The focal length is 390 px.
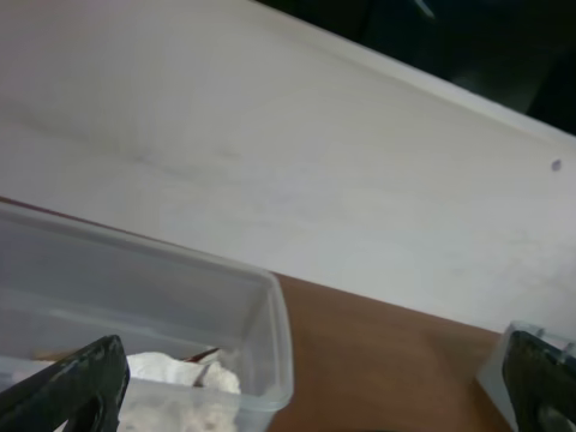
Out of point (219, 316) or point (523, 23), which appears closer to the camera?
point (219, 316)

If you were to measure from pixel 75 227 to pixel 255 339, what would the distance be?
21.2 cm

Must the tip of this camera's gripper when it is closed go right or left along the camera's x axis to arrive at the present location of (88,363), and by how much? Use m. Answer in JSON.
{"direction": "left", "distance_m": 0.048}

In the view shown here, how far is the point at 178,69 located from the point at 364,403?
499mm

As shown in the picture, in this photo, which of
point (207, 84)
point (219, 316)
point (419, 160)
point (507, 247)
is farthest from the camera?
point (507, 247)

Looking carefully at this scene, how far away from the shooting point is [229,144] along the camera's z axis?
1.957 ft

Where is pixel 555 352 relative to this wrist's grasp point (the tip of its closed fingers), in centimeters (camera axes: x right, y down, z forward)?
(4.8, -0.6, -2.0)

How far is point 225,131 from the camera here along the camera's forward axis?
589 mm

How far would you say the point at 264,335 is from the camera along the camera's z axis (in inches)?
15.42

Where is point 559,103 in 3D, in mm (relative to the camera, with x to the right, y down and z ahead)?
(466, -193, 628)

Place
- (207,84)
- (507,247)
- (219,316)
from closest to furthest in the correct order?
(219,316)
(207,84)
(507,247)

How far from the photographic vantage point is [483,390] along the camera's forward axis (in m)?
0.539

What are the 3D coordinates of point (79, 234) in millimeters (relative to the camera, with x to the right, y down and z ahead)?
(-200, 18, 391)

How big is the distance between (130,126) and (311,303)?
1.239 ft

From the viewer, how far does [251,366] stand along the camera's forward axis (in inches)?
16.28

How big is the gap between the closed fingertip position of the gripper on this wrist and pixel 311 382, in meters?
0.386

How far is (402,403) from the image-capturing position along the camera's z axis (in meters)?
0.459

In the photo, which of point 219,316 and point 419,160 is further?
point 419,160

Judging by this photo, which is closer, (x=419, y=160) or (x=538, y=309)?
(x=419, y=160)

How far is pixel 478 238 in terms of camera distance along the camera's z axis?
0.670 meters

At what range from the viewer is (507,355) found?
91 mm

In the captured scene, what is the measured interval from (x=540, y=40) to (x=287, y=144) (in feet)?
1.456

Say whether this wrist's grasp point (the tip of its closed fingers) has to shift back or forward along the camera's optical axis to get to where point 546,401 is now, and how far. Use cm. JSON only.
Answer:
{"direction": "back", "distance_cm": 2.0}

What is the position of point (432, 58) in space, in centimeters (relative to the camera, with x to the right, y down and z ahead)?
(22.7, -24.7, 59.1)

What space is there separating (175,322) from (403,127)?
1.406ft

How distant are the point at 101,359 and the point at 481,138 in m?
0.651

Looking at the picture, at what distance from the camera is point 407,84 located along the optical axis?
22.74 inches
